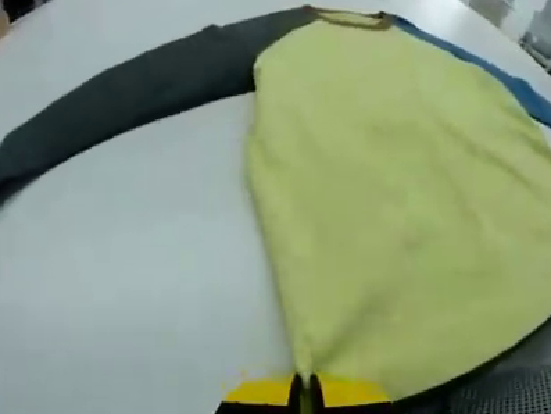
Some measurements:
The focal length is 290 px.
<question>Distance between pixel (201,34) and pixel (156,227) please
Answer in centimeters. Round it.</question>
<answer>24 cm</answer>
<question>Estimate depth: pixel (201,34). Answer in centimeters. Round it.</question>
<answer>29 cm</answer>
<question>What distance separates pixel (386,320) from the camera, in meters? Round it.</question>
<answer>0.14 m</answer>
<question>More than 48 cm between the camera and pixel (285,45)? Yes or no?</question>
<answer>No</answer>
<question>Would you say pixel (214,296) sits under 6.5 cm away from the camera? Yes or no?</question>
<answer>No</answer>
